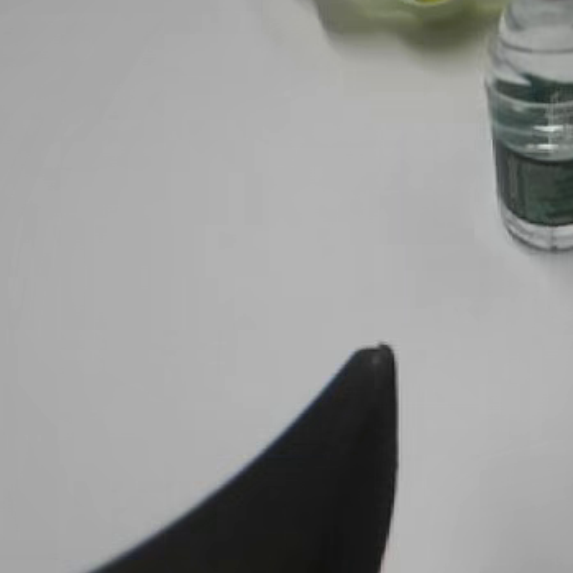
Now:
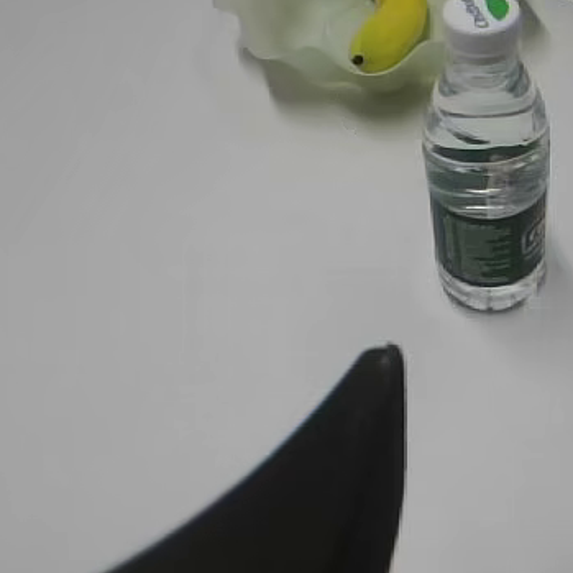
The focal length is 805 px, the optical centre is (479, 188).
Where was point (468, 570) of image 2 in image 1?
[534, 512]
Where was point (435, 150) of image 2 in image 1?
[500, 88]
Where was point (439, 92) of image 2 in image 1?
[504, 27]
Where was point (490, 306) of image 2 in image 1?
[553, 245]
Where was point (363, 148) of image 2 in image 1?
[420, 82]
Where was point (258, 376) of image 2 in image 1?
[321, 315]
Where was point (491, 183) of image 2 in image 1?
[558, 121]
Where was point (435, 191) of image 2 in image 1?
[499, 129]
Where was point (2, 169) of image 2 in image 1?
[61, 105]
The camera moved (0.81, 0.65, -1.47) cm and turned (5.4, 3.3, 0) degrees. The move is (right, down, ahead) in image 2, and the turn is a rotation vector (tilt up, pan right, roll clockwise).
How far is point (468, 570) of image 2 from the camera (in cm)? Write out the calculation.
Match in image 1: (534, 512)
Lens distortion: small
Corrected for the turn = (534, 512) rotated by (-5.4, -3.3, 0) degrees = (489, 603)
Disparity in y = 603 − 570 = 33 px
Pixels from centre = 603 − 188 = 415 px
Depth = (focal length × move down − pixels from centre × move ahead) ÷ disparity = (805 × 0.65 − 415 × (-1.47)) ÷ 33 = (523.25 − (-610.05)) ÷ 33 = 1133.3 ÷ 33 = 34.3 cm
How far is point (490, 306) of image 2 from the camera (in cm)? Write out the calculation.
Match in image 1: (553, 245)
Lens distortion: small
Corrected for the turn = (553, 245) rotated by (-5.4, -3.3, 0) degrees = (507, 322)
Disparity in x = 507 − 490 = 17 px
Pixels from centre = 507 − 479 = 28 px
Depth = (focal length × move right − pixels from centre × move ahead) ÷ disparity = (805 × 0.81 − 28 × (-1.47)) ÷ 17 = (652.05 − (-41.16)) ÷ 17 = 693.21 ÷ 17 = 40.8 cm
